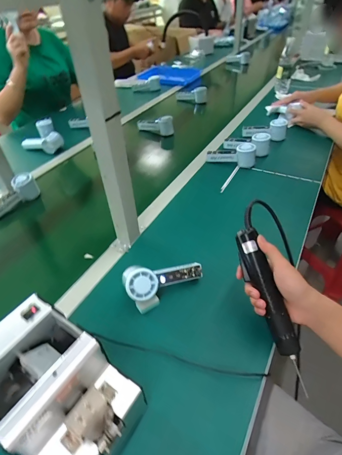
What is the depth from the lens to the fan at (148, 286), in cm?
52.9
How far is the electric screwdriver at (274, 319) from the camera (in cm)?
43.6
